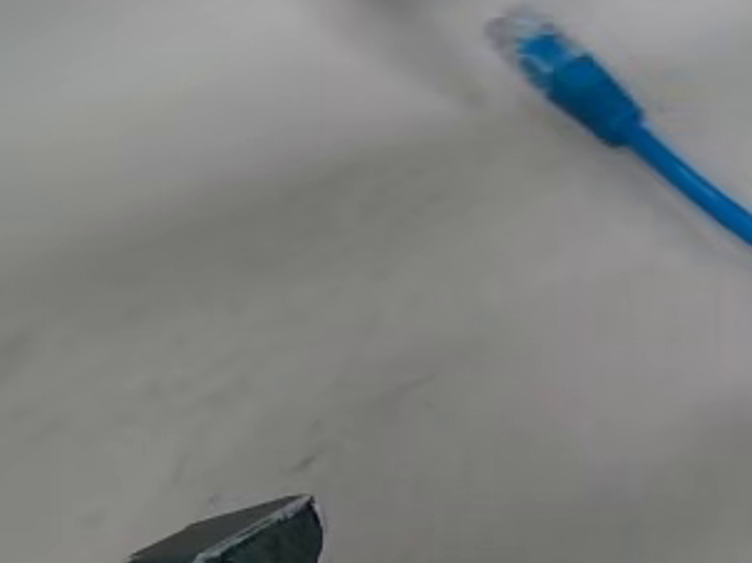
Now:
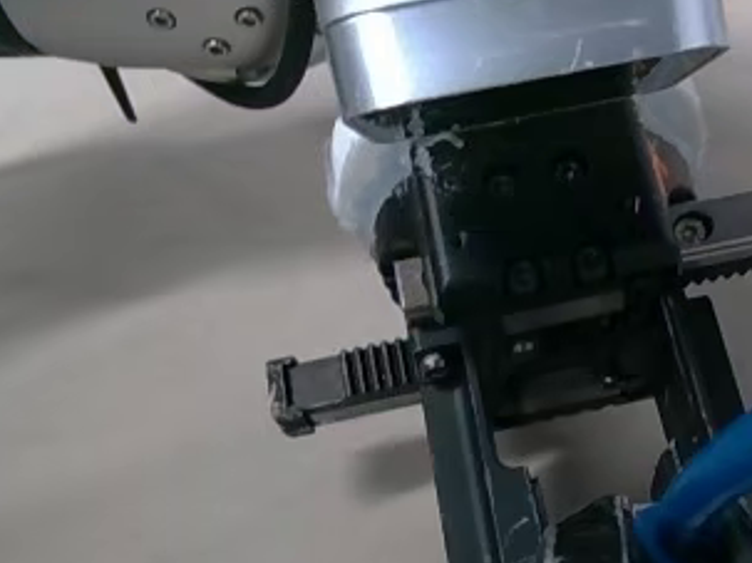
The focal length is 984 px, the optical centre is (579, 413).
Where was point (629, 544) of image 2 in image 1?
on the gripper
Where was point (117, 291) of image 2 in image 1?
out of view
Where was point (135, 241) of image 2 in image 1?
out of view
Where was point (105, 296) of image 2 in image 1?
out of view
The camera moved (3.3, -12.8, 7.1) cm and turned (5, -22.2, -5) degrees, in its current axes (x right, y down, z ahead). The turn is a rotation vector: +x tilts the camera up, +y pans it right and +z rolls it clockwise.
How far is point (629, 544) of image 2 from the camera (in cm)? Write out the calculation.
Match in image 1: it moves with the camera, so can't triangulate
Depth ~ 8.2 cm
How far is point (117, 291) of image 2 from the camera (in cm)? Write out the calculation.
Match in image 1: out of view, so can't triangulate
Depth ~ 23.7 cm
